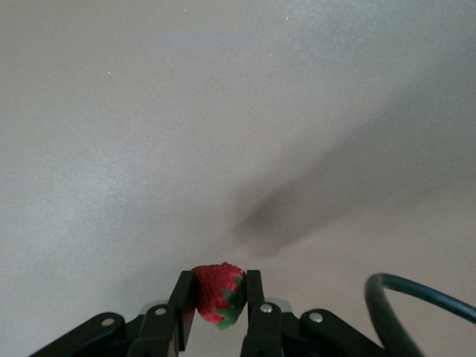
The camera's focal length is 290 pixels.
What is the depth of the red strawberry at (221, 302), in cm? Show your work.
Real size ≈ 3.3 cm
Edge pixels: (218, 264), (224, 328)
Size in pixels = √((224 − 218)² + (328 − 264)²) = 64 px
Distance from the camera = focal length × real size ÷ size in pixels = 290 × 3.3 ÷ 64 = 15.0 cm
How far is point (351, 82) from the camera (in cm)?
18.6
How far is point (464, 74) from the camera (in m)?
0.18
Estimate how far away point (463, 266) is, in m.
0.21
